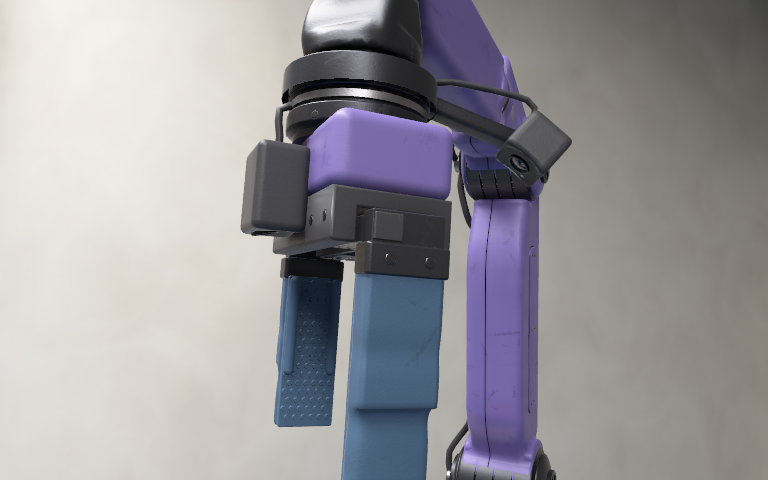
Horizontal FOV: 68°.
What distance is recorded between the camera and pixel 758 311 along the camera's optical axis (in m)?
3.06

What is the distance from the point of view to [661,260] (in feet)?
9.23

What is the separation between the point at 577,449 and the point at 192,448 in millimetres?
1634

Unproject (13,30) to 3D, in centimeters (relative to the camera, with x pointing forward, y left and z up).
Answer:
(179.4, 116.2, 65.7)

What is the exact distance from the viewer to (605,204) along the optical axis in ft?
8.85

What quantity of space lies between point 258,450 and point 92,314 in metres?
0.72

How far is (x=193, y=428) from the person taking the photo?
1.91m

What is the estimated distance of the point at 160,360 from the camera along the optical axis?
6.197 ft

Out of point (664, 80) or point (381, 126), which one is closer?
point (381, 126)

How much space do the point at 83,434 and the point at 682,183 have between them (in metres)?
2.85

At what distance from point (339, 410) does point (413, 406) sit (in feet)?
6.61

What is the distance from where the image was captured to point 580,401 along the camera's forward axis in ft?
8.38

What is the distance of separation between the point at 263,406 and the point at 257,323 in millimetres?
291

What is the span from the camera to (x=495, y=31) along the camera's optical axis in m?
2.52

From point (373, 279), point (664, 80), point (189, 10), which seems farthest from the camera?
point (664, 80)

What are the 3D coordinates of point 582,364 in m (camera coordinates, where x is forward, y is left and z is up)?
(2.573, -0.893, -0.560)

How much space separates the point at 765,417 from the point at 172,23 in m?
3.39

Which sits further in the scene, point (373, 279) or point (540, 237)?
point (540, 237)

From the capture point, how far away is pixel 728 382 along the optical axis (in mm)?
2933

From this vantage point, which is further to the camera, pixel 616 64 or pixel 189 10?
pixel 616 64

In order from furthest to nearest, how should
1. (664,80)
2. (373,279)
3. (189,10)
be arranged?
(664,80) → (189,10) → (373,279)

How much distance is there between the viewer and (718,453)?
2867 mm

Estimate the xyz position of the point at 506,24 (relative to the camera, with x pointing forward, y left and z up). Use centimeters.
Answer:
(254.9, -54.6, 96.1)
